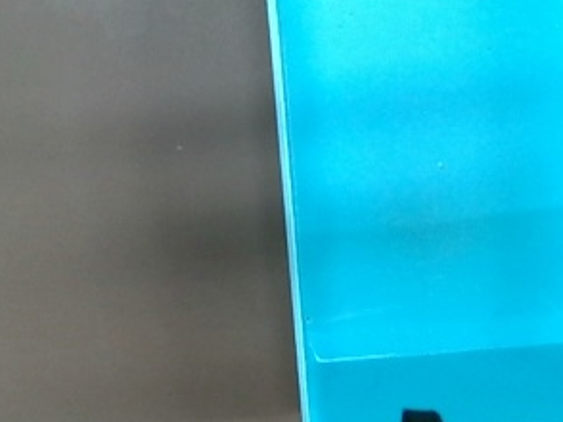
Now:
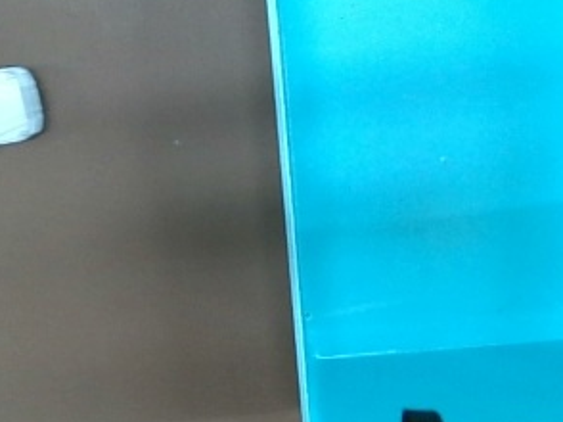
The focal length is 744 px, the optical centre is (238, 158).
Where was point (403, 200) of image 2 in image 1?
[401, 205]
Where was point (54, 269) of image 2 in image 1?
[59, 273]
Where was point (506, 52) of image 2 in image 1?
[502, 60]
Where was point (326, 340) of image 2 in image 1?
[326, 343]
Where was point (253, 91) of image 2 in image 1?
[255, 97]
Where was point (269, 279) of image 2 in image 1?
[270, 282]
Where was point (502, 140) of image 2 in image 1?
[499, 146]
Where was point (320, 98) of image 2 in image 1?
[320, 105]
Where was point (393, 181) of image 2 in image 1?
[392, 186]
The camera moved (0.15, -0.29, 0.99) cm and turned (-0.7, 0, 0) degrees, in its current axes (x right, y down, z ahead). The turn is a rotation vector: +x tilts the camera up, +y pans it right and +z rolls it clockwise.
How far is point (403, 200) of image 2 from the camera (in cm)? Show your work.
In image 1: (401, 205)
Lens distortion: small
Without the rotation = (401, 205) rotated by (0.7, 0, 0) degrees = (401, 196)
Disparity in y = 196 - 200 = -4 px, too small to triangulate
Depth by eye: about 54.1 cm
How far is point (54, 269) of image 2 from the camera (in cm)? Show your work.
In image 1: (59, 273)
Lens distortion: small
Without the rotation = (59, 273) rotated by (0.7, 0, 0) degrees = (59, 264)
Disparity in x = 59 - 54 = 5 px, too small to triangulate
Depth by eye: about 55.8 cm
